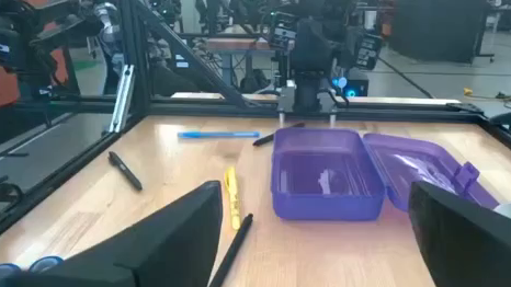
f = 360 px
How far the fingers are from the yellow pen in meters? Leave out the unit. -> 0.405
